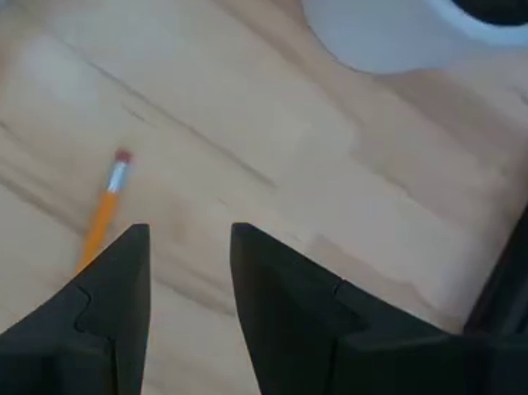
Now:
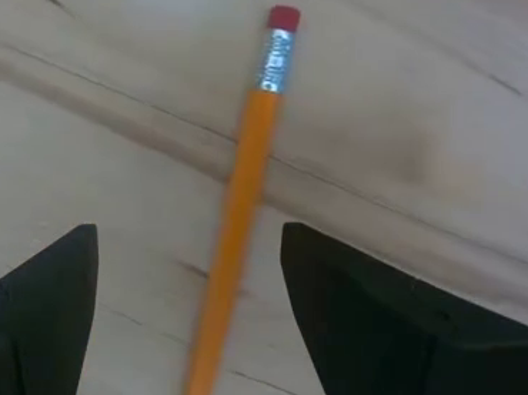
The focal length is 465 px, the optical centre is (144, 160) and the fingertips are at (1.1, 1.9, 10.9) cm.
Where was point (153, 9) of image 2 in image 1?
[56, 138]
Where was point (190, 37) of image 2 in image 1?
[74, 157]
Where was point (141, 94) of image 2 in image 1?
[43, 182]
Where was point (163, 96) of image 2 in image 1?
[55, 185]
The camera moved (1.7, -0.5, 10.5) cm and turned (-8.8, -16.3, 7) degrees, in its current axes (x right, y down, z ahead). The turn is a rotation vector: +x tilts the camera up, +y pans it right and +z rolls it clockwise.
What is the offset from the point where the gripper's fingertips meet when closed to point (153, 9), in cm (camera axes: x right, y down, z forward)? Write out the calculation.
Match in image 1: (56, 138)
Lens distortion: small
Corrected for the turn = (56, 138) rotated by (8.8, 16.3, -7) degrees = (183, 69)
Parallax in y = 69 - 9 = 60 px
Pixels from centre = 69 - 160 = -91 px
Depth = (focal length * move down - pixels from centre * move ahead) / parallax = (465 * (-0.5) - (-91) * 10.5) / 60 = (-232.5 - (-955.5)) / 60 = 723 / 60 = 12.1 cm
Right of the camera = (x - centre x) * depth / focal length = (153 - 144) * 12.1 / 465 = 0.2 cm
Down from the camera = (y - centre y) * depth / focal length = (9 - 160) * 12.1 / 465 = -3.9 cm
From the fingertips = (right, down, depth) - fingertips = (0.2, -3.9, 12.1) - (1.1, 1.9, 10.9) = (-0.9, -5.8, 1.2) cm
Between the fingers? no
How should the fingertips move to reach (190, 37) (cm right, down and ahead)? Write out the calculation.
Match in image 1: (74, 157)
Lens distortion: small
Corrected for the turn = (74, 157) rotated by (8.8, 16.3, -7) degrees = (203, 85)
Parallax in y = 85 - 37 = 48 px
Pixels from centre = 85 - 160 = -75 px
Depth = (focal length * move down - pixels from centre * move ahead) / parallax = (465 * (-0.5) - (-75) * 10.5) / 48 = (-232.5 - (-787.5)) / 48 = 555 / 48 = 11.6 cm
Right of the camera = (x - centre x) * depth / focal length = (190 - 144) * 11.6 / 465 = 1.1 cm
Down from the camera = (y - centre y) * depth / focal length = (37 - 160) * 11.6 / 465 = -3.1 cm
From the fingertips = (right, down, depth) - fingertips = (1.1, -3.1, 11.6) - (1.1, 1.9, 10.9) = (0.0, -5.0, 0.7) cm
Between the fingers? no
